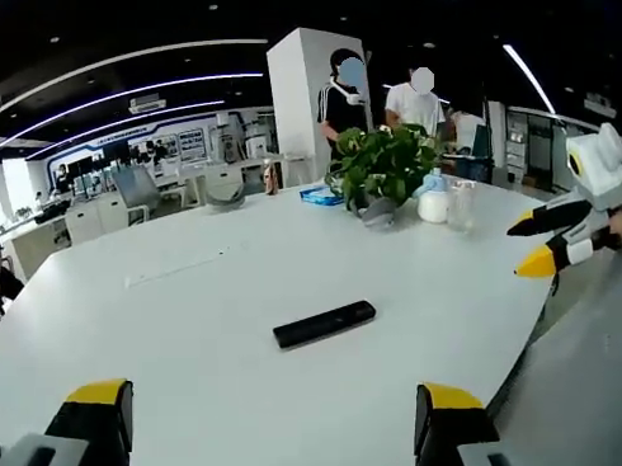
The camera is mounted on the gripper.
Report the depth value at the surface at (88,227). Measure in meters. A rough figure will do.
The distance from the camera to the surface at (88,227) is 2.01 metres.
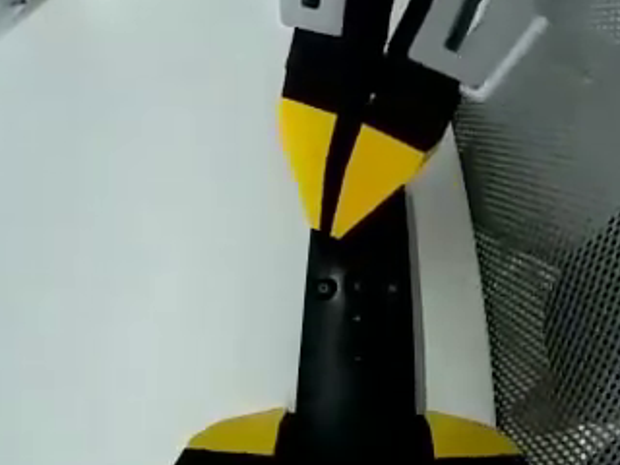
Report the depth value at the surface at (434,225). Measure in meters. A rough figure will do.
The distance from the camera to the surface at (434,225) is 0.17 metres.
